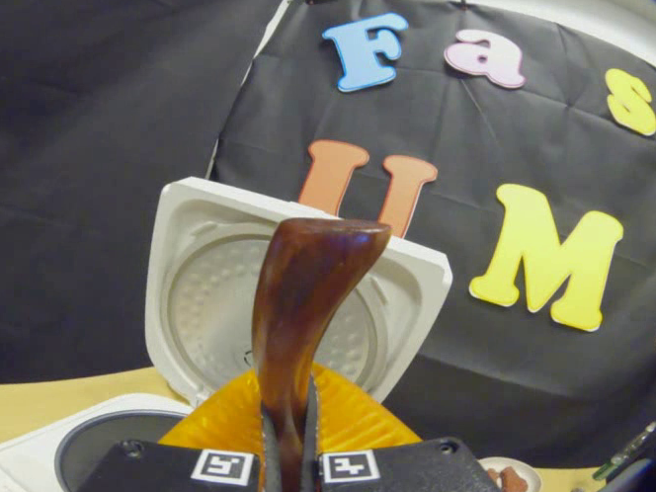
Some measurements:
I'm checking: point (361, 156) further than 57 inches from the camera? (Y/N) N
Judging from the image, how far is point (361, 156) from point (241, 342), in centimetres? Approximately 62.7 centimetres.
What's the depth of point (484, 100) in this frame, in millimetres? Estimated at 657 millimetres.
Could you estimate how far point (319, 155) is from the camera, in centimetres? The camera is 76.1 centimetres from point (319, 155).
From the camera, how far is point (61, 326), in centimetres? 55.4 centimetres from the camera.
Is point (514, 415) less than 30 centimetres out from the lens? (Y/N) N
